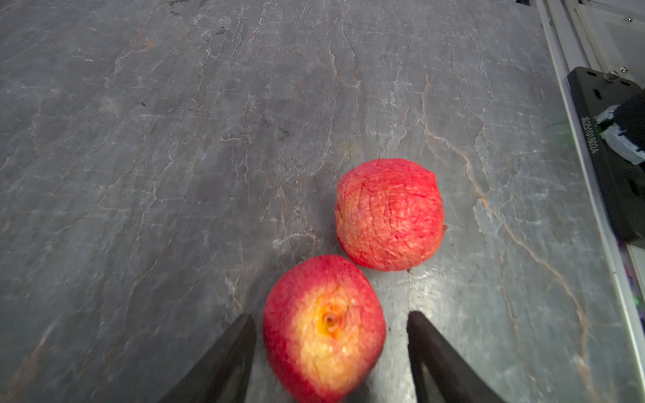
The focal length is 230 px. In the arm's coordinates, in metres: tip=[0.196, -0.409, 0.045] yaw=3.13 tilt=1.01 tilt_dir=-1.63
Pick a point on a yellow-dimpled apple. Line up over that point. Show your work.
Yellow-dimpled apple: at (324, 327)
Spot straight below the gripper: (323, 329)
Gap right in the picture ~ -0.001 m
Gap up in the picture ~ -0.001 m
Picture right, in the arm's axes = (cos(yaw), sin(yaw)) = (cos(3.13), sin(3.13)) = (-1.000, 0.012)
Picture up, in the arm's axes = (-sin(yaw), cos(yaw)) = (-0.012, -1.000)
Move = gap right * picture right + gap up * picture up = -0.001 * (-1.000, 0.012) + (-0.001) * (-0.012, -1.000) = (0.001, 0.001) m
Target = tip + move = (0.196, -0.409) + (0.001, 0.001) = (0.197, -0.408) m
Length of the move = sqrt(0.001**2 + 0.001**2) = 0.001 m
Lined up to begin with (within 0.02 m)? 0.001 < 0.02, so yes
